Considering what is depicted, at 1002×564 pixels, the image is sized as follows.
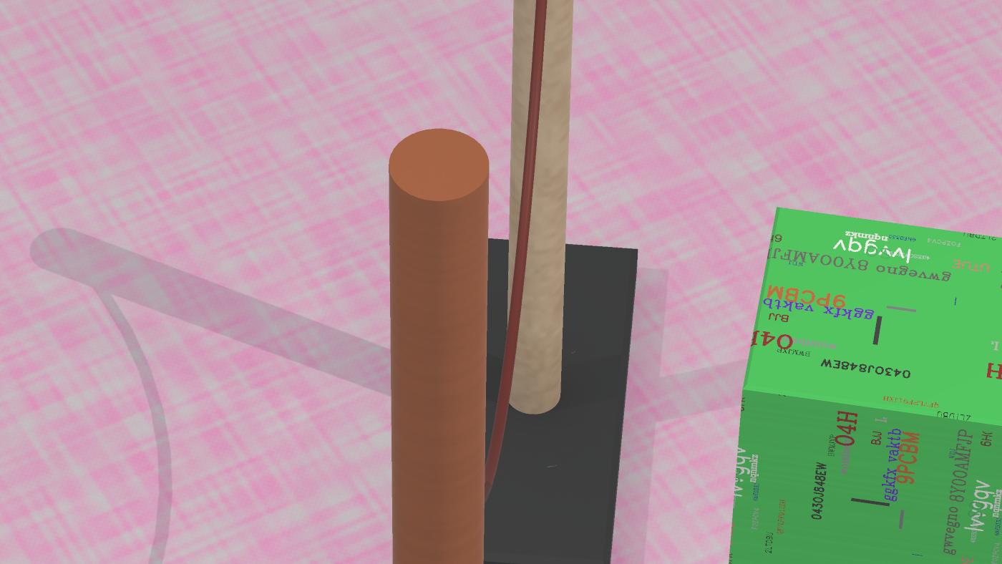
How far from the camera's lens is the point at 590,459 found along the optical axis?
4.351 feet

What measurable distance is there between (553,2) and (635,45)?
25.6 cm

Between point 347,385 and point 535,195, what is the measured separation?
12.6 cm

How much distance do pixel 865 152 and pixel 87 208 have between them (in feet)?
0.820

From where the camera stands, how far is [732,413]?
135.9cm

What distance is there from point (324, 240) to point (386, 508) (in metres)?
0.111

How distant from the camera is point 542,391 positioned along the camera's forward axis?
1331 millimetres

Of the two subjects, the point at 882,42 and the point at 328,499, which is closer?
the point at 328,499

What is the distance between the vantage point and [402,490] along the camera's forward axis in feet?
2.950

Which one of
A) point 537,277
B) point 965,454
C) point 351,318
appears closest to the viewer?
point 965,454

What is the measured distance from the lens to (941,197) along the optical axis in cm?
142.1

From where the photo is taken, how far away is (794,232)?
987 mm

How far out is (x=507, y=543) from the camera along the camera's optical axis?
4.279ft

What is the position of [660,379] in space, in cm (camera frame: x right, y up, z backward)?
(4.9, -3.0, -136.8)

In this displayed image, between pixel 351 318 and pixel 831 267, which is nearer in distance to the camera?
pixel 831 267

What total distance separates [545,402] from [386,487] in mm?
54

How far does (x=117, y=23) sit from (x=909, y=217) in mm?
270

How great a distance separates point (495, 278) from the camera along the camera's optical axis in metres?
1.375

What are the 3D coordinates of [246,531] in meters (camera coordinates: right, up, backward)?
(-0.076, -0.074, -1.325)

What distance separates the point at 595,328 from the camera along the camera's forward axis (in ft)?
4.467

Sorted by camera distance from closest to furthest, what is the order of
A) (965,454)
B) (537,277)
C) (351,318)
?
(965,454) < (537,277) < (351,318)

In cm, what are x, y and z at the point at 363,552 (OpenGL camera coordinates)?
(-4.1, -8.0, -132.0)
